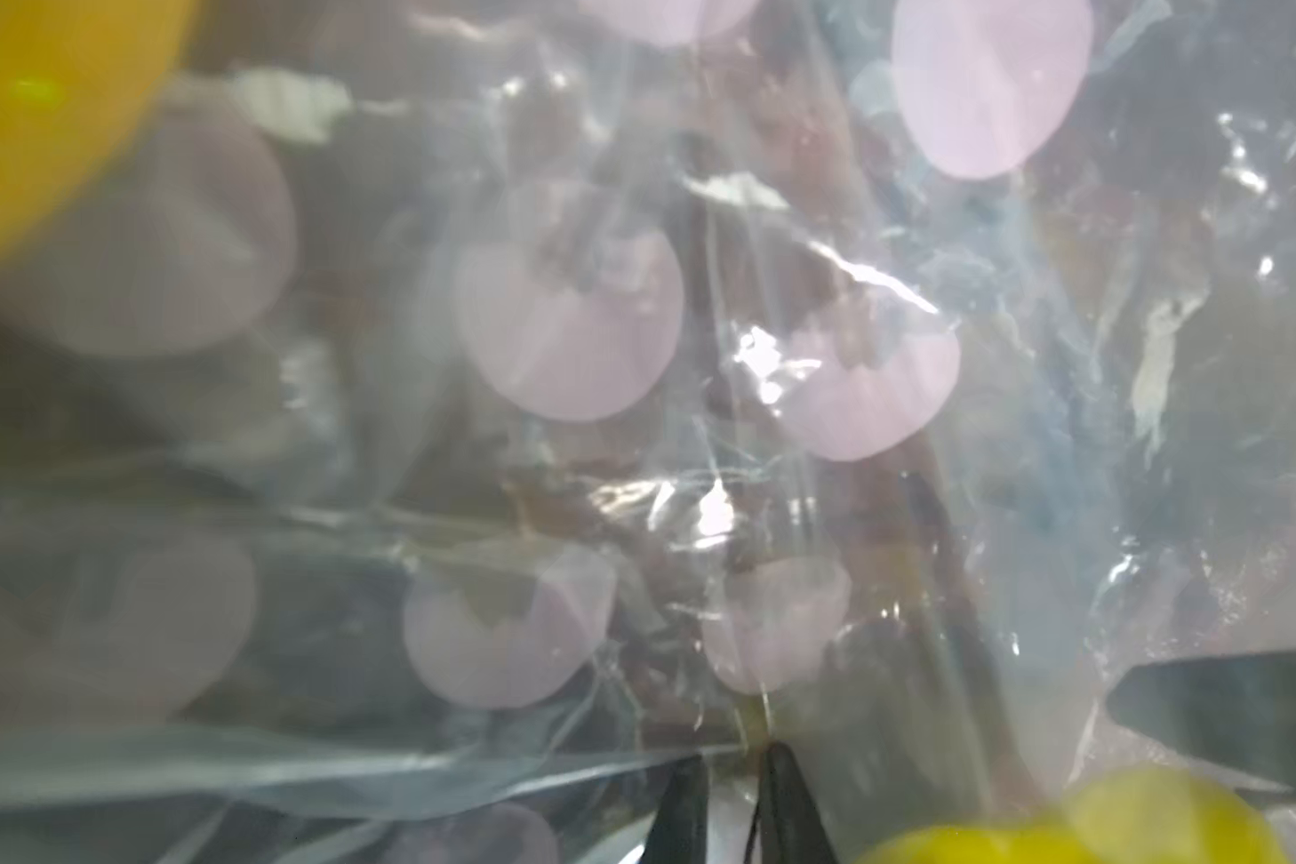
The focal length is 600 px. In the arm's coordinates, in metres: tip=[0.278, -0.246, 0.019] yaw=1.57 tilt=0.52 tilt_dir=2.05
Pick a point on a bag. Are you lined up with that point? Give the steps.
Bag: at (897, 363)
Going straight down, the gripper lands at: (722, 749)
Error right in the picture ≈ 0.032 m
Error up in the picture ≈ 0.058 m
Picture right, in the arm's axes = (cos(yaw), sin(yaw)) = (cos(1.57), sin(1.57)) = (0.001, 1.000)
Picture up, in the arm's axes = (-sin(yaw), cos(yaw)) = (-1.000, 0.001)
Move = error right × picture right + error up × picture up = 0.032 × (0.001, 1.000) + 0.058 × (-1.000, 0.001) = (-0.058, 0.032) m
Goal = tip + move = (0.278, -0.246) + (-0.058, 0.032) = (0.220, -0.214) m
Distance to move = √((-0.058)² + 0.032²) = 0.066 m
Lined up (within 0.02 m)? 0.066 ≥ 0.02, so no
